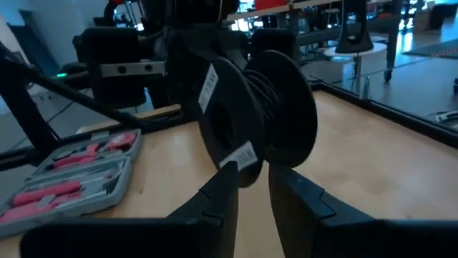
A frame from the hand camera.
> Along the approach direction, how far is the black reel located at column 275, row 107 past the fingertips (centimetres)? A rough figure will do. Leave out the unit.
4
